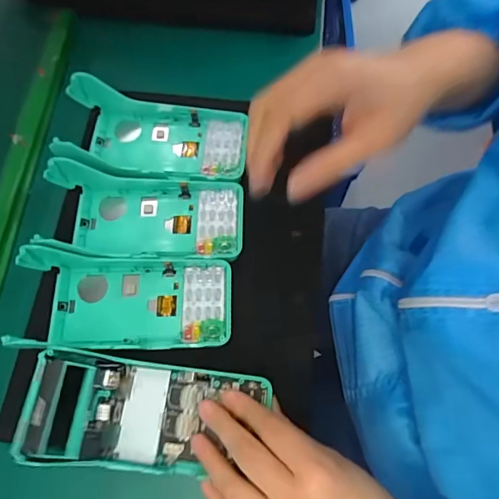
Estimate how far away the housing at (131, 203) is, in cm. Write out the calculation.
Endpoints: (43, 177), (242, 205)
Actual span ≈ 17.5 cm
Span in the image = √((242 − 43)² + (205 − 177)²) = 201 px
Focal length ≈ 420 px
Distance from the camera = focal length × actual span ÷ span in the image = 420 × 17.5 ÷ 201 = 36.6 cm
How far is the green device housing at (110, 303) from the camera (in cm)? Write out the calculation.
Endpoints: (15, 264), (232, 278)
Actual span ≈ 17.7 cm
Span in the image = √((232 − 15)² + (278 − 264)²) = 217 px
Distance from the camera = focal length × actual span ÷ span in the image = 420 × 17.7 ÷ 217 = 34.3 cm
